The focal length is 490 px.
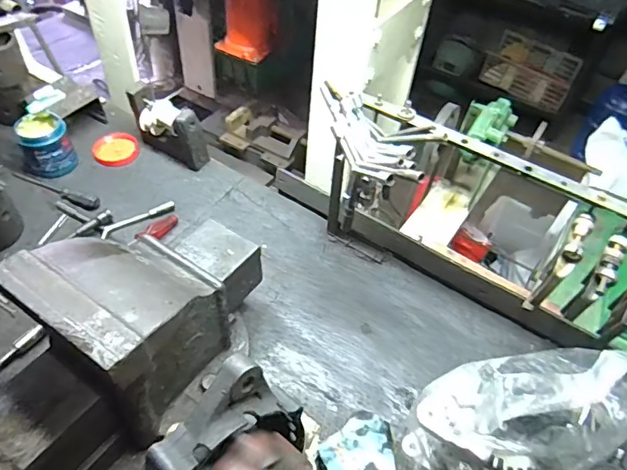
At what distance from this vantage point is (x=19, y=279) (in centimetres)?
53.3

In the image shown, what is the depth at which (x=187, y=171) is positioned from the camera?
1048mm

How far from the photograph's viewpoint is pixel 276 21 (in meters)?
1.124

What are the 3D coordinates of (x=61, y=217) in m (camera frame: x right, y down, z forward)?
(-0.481, -0.034, 0.942)

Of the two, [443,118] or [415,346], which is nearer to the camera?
[415,346]

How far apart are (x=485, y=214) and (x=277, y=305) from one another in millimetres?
1221

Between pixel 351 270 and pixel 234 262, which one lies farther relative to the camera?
pixel 351 270

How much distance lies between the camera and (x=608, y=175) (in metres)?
1.382

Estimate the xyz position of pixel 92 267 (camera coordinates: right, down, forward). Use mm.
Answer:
(-255, 38, 570)

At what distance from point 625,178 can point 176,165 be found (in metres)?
1.205

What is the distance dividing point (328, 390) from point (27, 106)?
0.851 m

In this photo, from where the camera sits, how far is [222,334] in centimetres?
70.4

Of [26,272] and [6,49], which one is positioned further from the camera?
[6,49]

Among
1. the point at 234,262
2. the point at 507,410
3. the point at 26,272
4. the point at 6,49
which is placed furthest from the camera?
the point at 6,49

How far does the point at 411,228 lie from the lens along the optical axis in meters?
1.087

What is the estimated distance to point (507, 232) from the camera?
73.35 inches

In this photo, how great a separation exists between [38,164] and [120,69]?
0.392 metres

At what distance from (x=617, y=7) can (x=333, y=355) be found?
87.04 inches

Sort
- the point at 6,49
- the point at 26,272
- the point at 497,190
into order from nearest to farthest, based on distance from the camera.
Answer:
1. the point at 26,272
2. the point at 6,49
3. the point at 497,190

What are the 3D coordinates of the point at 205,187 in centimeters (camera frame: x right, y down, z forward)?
(-22.5, -10.0, 102.2)

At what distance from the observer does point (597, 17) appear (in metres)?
2.122

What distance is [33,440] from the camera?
53.2 cm

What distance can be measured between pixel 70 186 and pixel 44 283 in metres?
0.543
